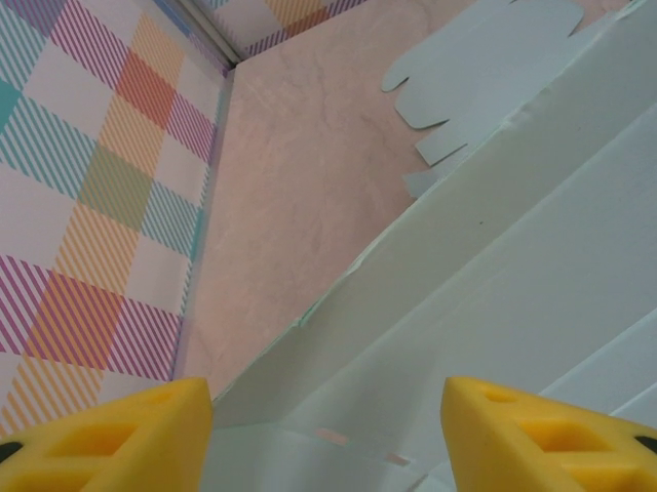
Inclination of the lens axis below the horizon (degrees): 52
